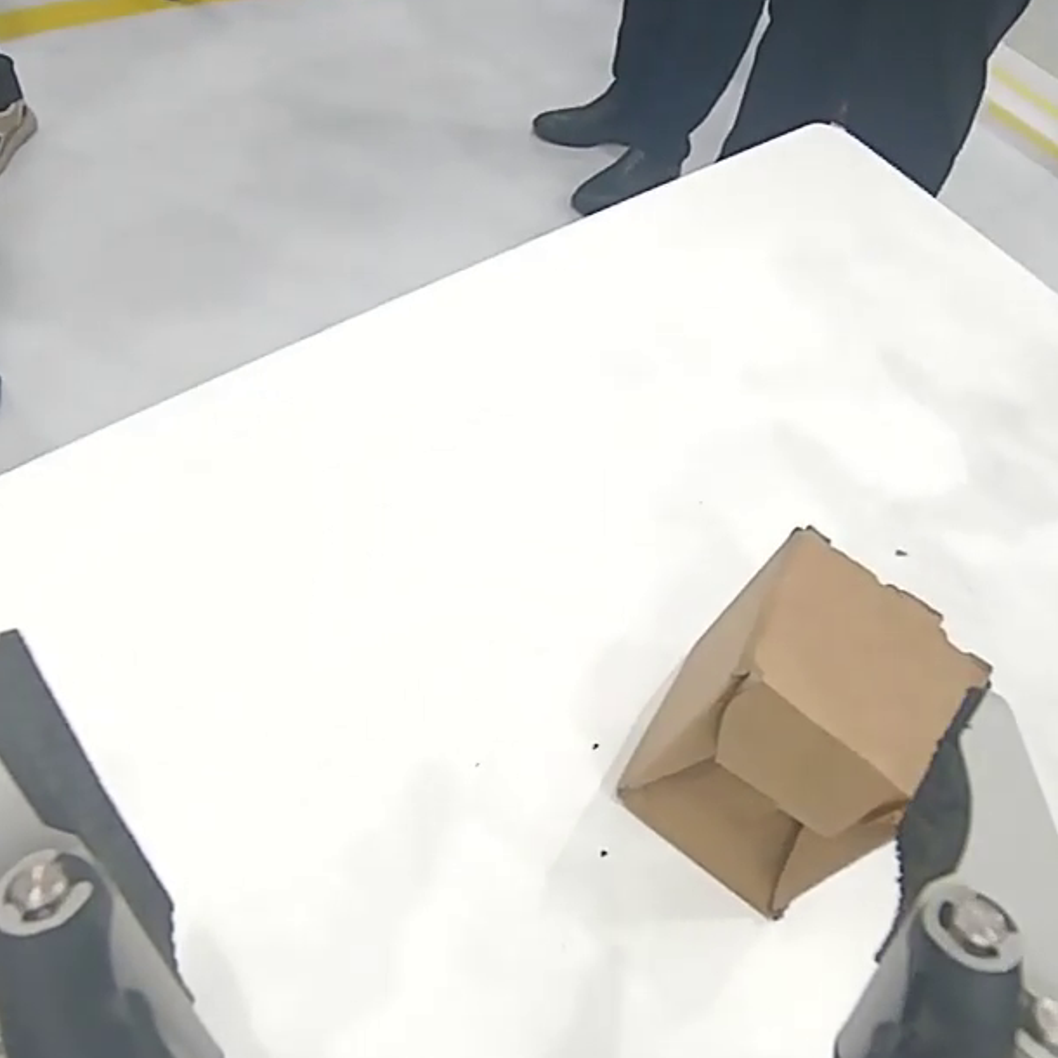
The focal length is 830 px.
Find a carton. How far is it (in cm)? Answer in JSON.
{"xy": [805, 744], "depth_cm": 23.5}
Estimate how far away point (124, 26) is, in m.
1.54
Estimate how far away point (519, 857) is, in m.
0.28
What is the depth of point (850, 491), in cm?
42.9
